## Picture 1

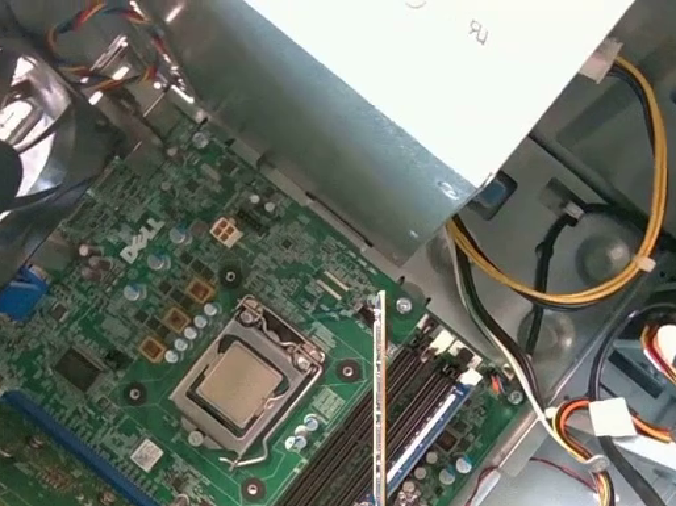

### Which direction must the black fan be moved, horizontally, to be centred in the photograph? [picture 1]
right

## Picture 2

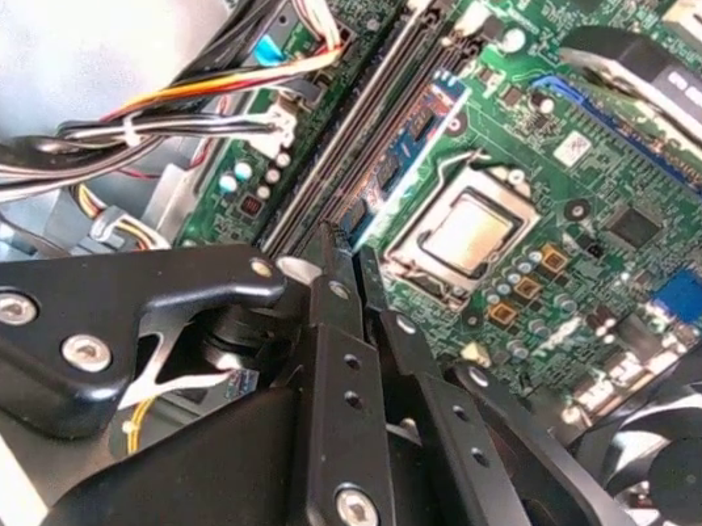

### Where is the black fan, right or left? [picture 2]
right

